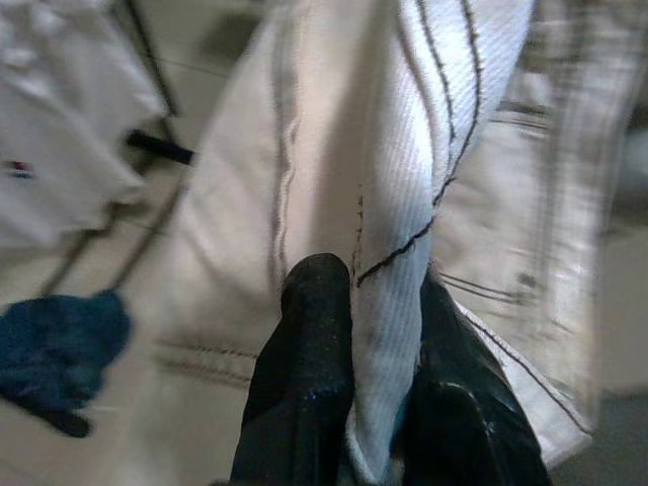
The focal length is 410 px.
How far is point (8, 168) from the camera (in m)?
0.655
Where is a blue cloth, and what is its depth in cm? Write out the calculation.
Pixel: (59, 339)
Endpoints: (65, 296), (65, 409)
Size in the image = 409 - 296 = 113 px
Physical size: about 23.4 cm
Distance from the camera = focal length * physical size / size in the image = 410 * 23.4 / 113 = 84.9 cm
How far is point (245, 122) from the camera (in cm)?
12.6
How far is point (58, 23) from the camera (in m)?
0.568
